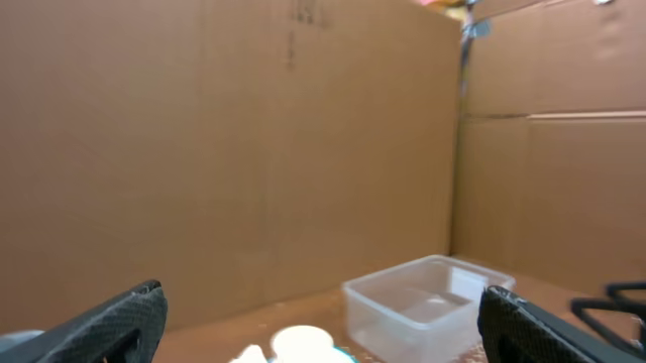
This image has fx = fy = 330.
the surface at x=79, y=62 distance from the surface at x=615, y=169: 110.5 cm
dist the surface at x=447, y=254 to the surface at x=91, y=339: 115.8 cm
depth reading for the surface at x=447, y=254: 110.5 cm
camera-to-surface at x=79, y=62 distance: 48.4 cm
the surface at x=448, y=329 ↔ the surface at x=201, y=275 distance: 45.4 cm
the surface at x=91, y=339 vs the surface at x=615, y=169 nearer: the surface at x=91, y=339
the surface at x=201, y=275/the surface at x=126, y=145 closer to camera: the surface at x=126, y=145
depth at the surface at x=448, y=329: 50.8 cm
